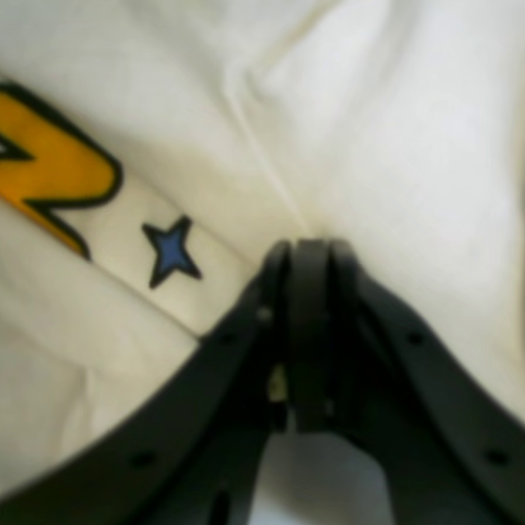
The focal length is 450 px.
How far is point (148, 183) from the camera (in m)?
0.146
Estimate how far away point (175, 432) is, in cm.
6.2
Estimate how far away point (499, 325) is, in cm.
12.6
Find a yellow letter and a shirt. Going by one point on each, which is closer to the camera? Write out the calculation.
Yellow letter: at (44, 176), depth ≈ 15.6 cm
Shirt: at (413, 166), depth ≈ 12.7 cm
Comparison: 12.7 < 15.6
Closer: shirt
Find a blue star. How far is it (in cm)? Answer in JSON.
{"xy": [169, 248], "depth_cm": 14.5}
